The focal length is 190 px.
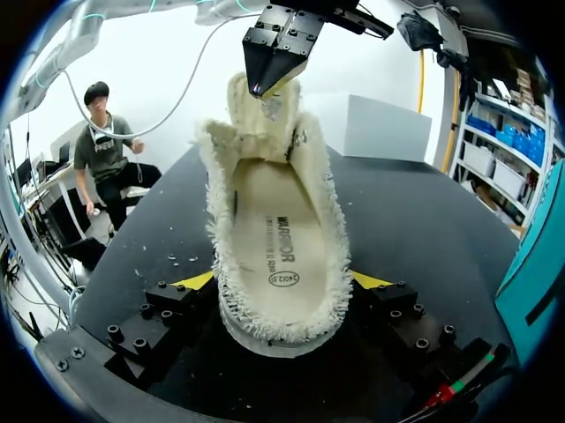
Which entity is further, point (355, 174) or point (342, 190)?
point (355, 174)

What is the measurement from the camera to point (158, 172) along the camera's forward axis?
40.04 inches

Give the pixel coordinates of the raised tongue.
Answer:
(263, 103)

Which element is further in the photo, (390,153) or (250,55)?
(390,153)

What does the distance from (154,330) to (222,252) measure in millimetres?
51

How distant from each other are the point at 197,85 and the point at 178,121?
340mm

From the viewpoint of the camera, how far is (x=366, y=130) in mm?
369

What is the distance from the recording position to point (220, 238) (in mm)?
91

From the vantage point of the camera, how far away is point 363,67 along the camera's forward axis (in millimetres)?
1173

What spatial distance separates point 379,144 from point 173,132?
1.59 meters

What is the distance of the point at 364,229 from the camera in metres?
0.18

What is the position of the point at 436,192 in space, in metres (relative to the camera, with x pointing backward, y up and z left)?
(-0.268, 0.032, -0.290)

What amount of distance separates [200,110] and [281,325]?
5.348 ft

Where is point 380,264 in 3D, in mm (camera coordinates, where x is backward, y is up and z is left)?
(-138, -47, -82)

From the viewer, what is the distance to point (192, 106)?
4.054ft

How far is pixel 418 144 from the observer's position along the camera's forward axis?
1.320ft

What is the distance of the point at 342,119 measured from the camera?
14.42 inches

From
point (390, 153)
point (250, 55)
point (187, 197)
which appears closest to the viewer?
point (250, 55)
